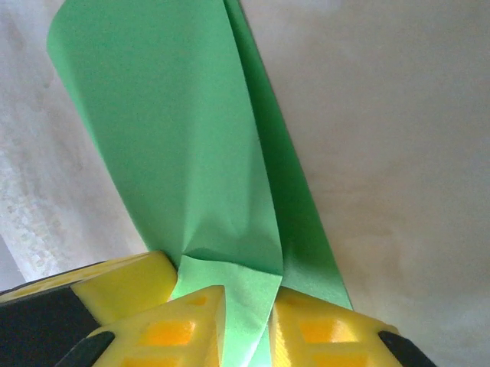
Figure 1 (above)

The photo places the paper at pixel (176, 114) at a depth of 3.8 inches.
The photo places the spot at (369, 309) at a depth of 3.0 inches.
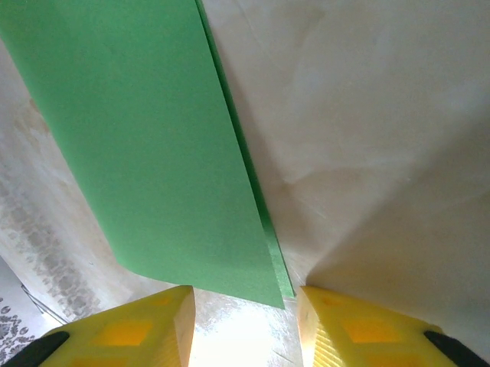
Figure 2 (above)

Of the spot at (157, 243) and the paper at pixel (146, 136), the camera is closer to the paper at pixel (146, 136).
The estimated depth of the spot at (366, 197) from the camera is 2.5 inches.
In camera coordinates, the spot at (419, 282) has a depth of 2.6 inches.
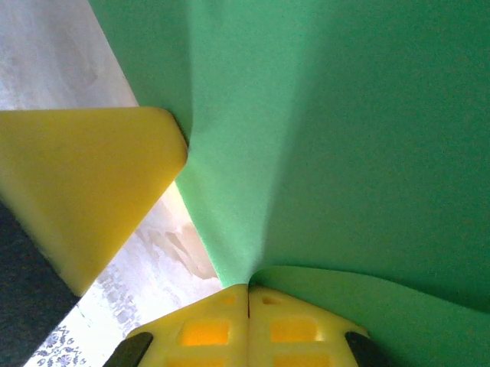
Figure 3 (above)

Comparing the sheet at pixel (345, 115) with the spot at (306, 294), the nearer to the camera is the sheet at pixel (345, 115).
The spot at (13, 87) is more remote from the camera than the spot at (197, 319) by 5.1 inches.
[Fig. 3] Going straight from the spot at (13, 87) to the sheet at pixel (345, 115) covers 9.3 inches.
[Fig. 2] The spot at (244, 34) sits 2.4 inches from the camera.
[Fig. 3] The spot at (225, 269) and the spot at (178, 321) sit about 1.5 inches from each other.
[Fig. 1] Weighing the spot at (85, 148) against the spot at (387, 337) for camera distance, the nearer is the spot at (387, 337).
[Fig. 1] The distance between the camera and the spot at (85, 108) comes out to 5.3 inches.
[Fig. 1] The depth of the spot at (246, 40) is 2.8 inches.
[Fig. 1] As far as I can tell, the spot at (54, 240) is 10.7 inches from the camera.
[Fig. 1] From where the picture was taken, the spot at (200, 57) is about 3.2 inches away.
